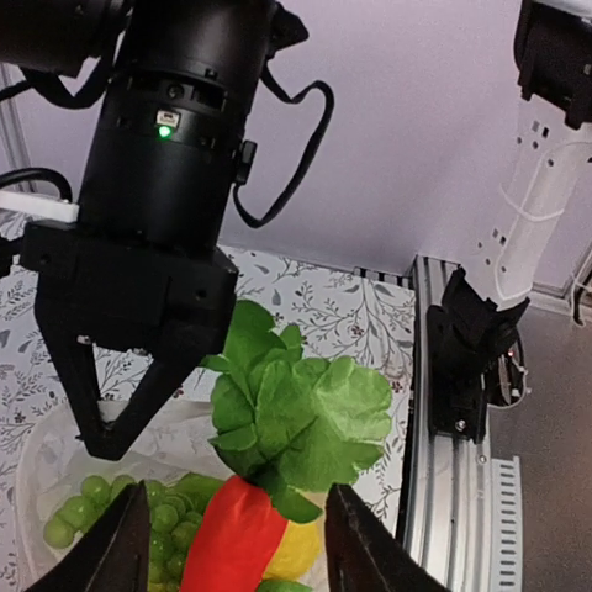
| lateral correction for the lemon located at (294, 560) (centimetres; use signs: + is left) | -3.4 |
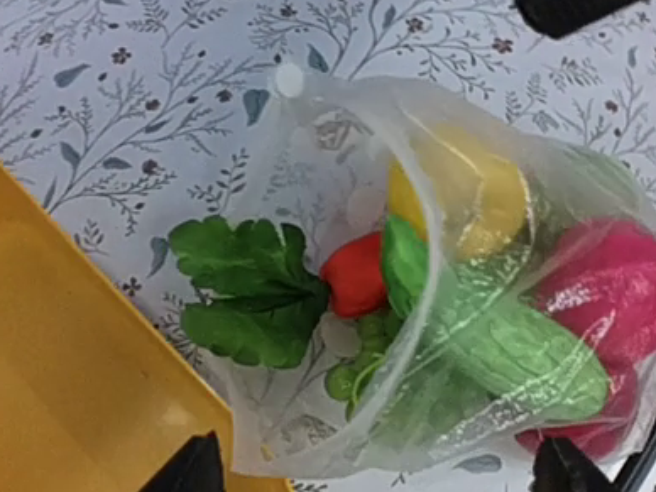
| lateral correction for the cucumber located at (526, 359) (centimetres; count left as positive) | -6.1 |
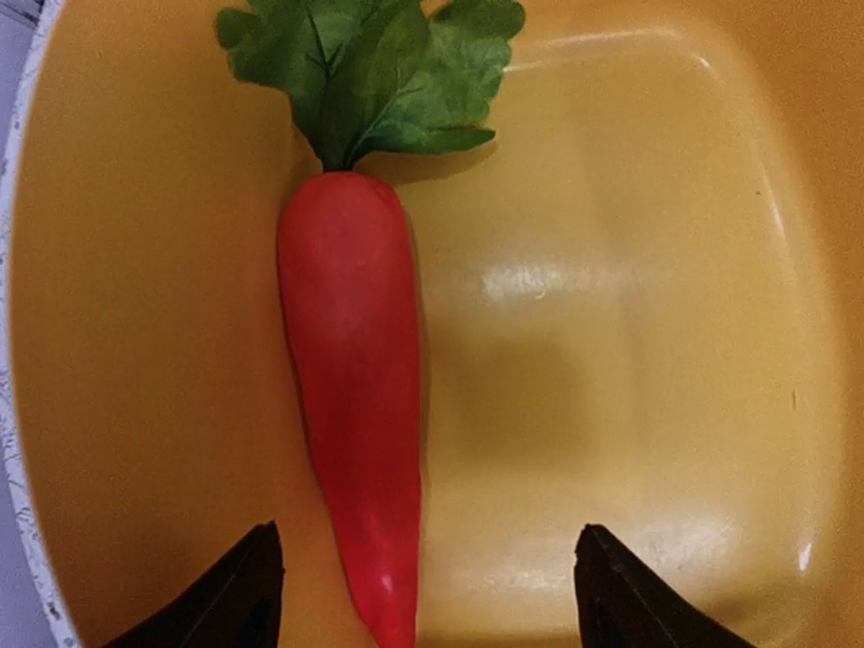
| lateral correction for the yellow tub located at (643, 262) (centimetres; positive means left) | -7.3 |
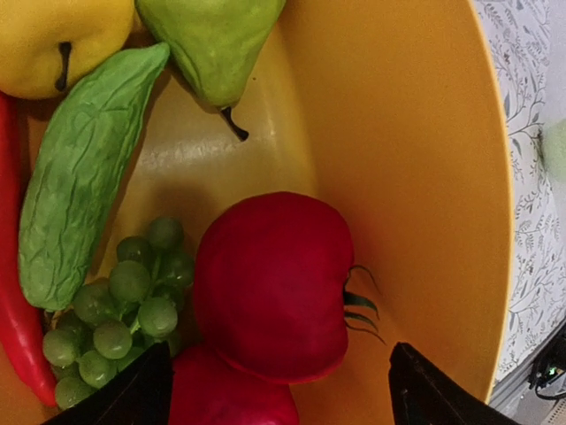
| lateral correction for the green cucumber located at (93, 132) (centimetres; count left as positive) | 7.2 |
